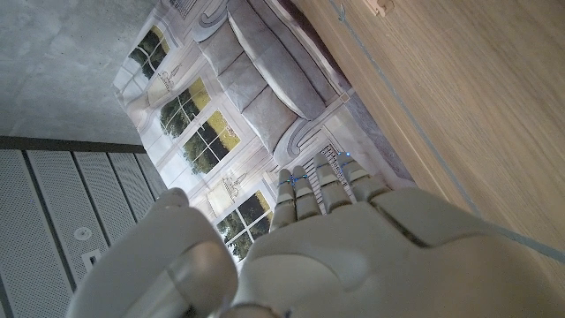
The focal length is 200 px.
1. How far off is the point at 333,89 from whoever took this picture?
Estimated at 67.4cm.
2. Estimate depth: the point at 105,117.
It's roughly 128.9cm from the lens.
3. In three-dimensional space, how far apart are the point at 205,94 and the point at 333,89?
That's roughly 50.1cm.
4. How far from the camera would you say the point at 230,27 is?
About 79.5cm from the camera.
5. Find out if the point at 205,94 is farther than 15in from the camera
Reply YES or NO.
YES
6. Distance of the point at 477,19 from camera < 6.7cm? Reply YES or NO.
NO
